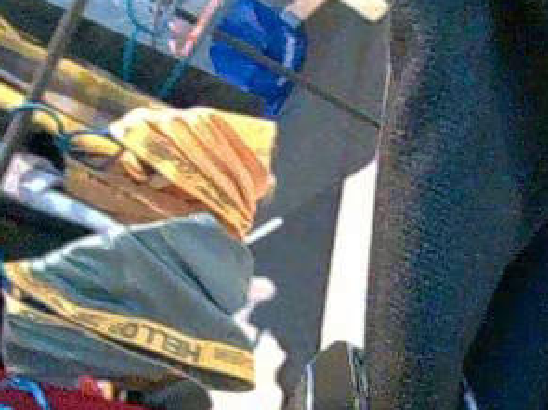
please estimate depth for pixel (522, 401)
9.5 cm
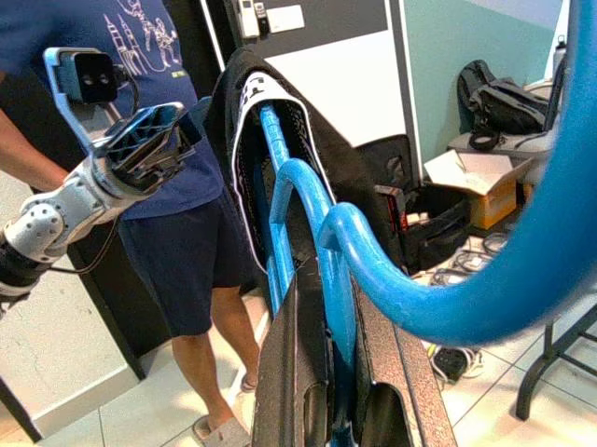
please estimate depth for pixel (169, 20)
82.5 cm
